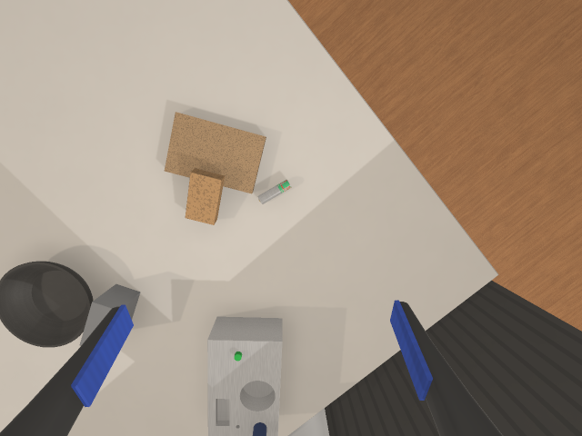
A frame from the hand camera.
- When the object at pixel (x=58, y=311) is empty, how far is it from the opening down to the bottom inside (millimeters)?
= 33
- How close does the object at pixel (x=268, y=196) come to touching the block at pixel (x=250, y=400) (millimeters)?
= 188
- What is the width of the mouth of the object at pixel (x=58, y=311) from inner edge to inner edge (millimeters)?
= 127
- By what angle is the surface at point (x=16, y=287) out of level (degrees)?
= 51
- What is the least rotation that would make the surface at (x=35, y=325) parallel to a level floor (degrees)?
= 50
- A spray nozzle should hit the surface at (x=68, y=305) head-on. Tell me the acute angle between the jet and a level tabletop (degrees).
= 90
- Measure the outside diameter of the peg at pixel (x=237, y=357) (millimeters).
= 11
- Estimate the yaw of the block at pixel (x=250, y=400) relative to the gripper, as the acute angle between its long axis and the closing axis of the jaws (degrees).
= 87
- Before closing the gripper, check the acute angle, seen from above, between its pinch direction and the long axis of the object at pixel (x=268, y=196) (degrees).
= 29
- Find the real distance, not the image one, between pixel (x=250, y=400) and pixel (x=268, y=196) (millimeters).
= 316
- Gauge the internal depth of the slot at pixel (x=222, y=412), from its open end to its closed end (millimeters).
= 10
